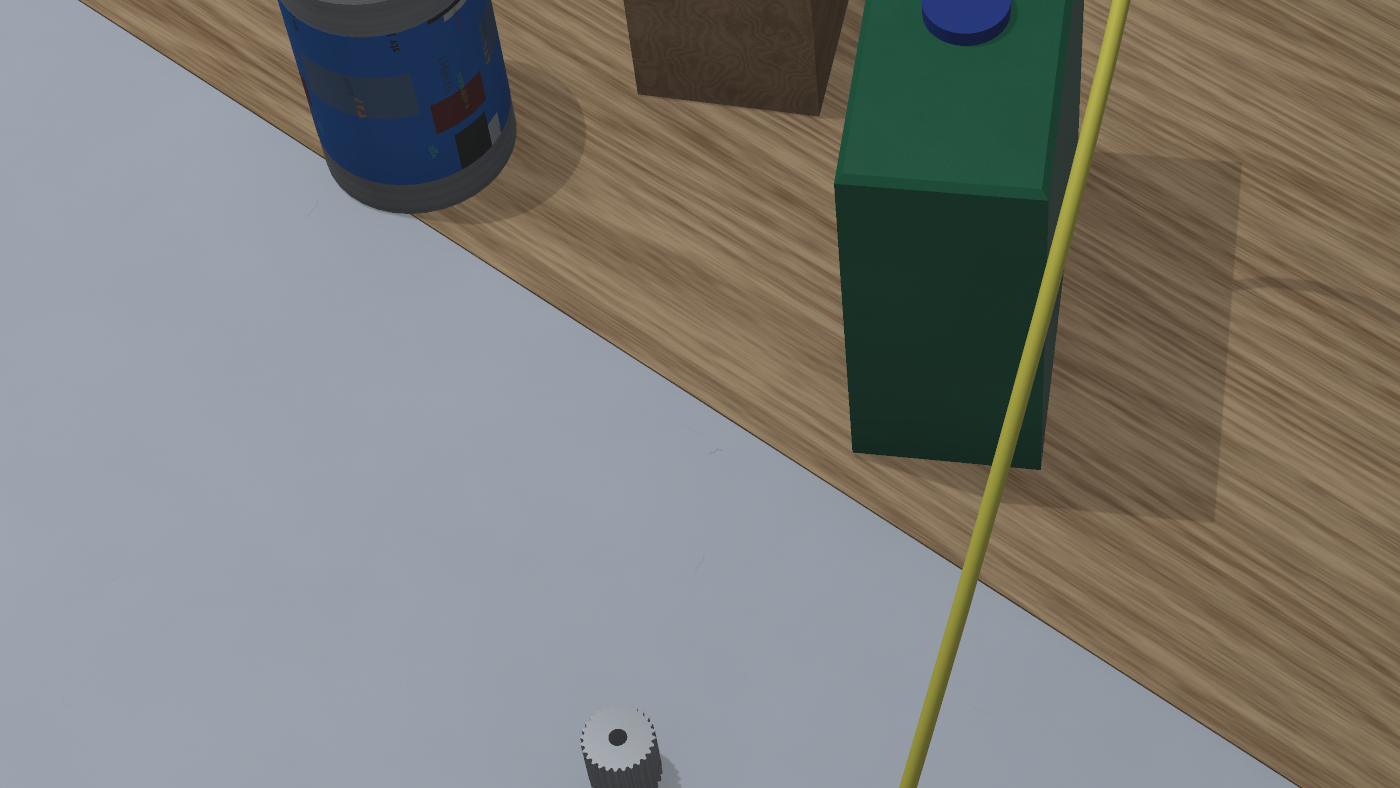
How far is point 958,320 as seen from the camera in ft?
2.633

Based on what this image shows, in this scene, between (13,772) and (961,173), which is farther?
(13,772)

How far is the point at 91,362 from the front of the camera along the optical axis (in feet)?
2.991

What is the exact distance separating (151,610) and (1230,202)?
1.146 feet

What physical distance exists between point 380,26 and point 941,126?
18.5cm

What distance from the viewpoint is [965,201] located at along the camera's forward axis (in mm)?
758

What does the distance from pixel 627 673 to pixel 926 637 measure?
8.5 cm

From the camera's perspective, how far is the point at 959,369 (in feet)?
2.698

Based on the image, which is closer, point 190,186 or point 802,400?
point 802,400

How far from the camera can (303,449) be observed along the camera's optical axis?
887 millimetres

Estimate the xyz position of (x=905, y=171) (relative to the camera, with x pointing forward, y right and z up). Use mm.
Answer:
(758, 53, 57)

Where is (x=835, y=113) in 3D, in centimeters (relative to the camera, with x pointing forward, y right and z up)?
(94.1, 4.3, 9.0)

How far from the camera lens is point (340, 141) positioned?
2.992ft

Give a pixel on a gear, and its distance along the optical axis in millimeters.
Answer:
[621, 749], 799 millimeters

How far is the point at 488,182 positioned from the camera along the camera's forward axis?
936 millimetres

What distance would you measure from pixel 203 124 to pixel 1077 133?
0.930 ft

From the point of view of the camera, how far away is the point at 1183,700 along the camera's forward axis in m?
0.816

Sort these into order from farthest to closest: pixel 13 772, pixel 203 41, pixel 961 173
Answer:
1. pixel 203 41
2. pixel 13 772
3. pixel 961 173
